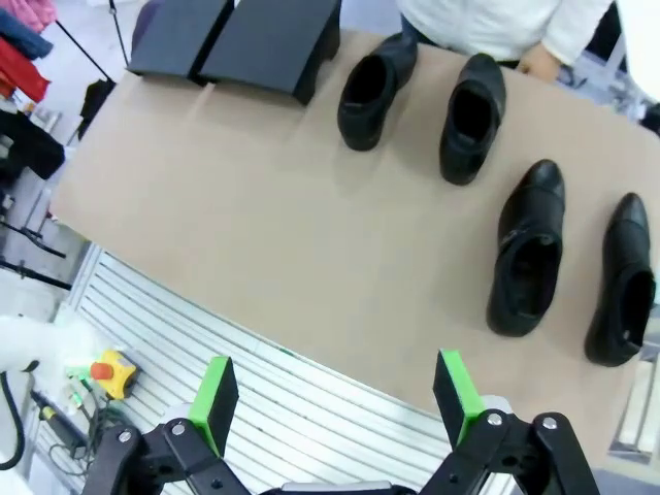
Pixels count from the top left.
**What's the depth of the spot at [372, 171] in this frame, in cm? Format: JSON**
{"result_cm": 53}

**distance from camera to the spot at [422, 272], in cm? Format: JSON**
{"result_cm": 49}

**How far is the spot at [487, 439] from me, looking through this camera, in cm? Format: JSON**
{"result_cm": 8}

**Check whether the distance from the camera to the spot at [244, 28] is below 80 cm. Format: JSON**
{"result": true}

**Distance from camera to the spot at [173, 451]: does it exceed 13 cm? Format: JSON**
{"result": false}

